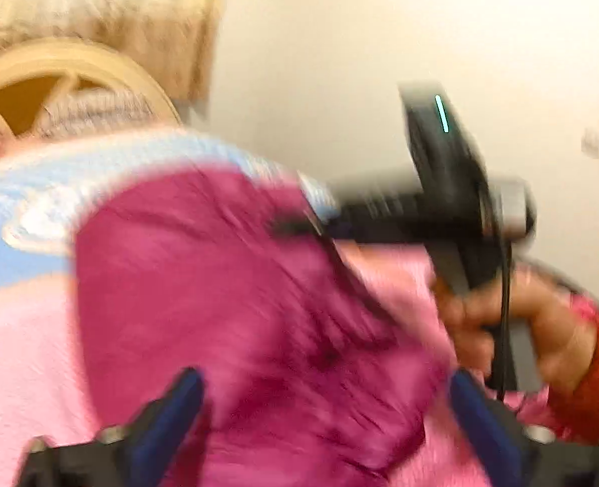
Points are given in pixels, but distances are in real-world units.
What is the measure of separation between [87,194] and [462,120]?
1402 millimetres

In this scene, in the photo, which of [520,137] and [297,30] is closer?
[520,137]

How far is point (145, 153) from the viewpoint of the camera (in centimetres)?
89.0

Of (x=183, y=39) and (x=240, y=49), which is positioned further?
(x=240, y=49)

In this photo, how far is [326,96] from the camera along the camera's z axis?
1.704m

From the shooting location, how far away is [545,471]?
0.126ft

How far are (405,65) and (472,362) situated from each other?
1.544 meters

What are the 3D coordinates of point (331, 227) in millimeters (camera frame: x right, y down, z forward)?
(18, -9, 179)

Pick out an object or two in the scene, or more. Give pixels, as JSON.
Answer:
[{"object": "jacket", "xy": [243, 302]}]

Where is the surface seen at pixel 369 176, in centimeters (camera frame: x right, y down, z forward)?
(37.6, -37.1, 161.6)

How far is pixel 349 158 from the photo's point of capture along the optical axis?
1689mm

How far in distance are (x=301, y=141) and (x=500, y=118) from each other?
4.052ft

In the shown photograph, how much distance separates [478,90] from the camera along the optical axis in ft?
3.486

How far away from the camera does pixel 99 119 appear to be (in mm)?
1168

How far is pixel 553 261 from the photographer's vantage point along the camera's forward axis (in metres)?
0.953

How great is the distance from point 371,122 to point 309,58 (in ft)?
2.169

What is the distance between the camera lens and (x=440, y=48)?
112.6 centimetres

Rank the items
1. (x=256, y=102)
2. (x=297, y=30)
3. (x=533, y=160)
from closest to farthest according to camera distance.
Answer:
1. (x=533, y=160)
2. (x=297, y=30)
3. (x=256, y=102)
